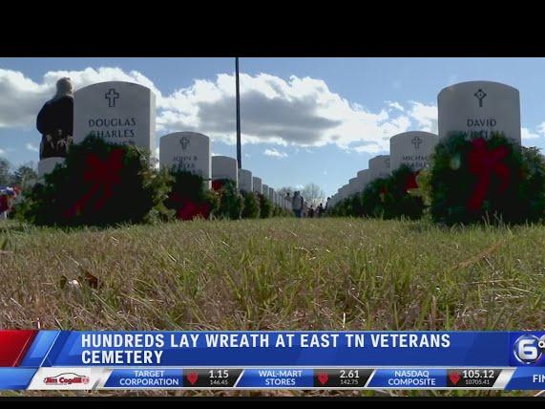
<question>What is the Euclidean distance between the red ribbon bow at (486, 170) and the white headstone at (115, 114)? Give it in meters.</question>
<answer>1.49 m</answer>
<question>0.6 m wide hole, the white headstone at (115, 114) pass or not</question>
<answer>yes</answer>
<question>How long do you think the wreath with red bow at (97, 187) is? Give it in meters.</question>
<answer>0.59 m</answer>
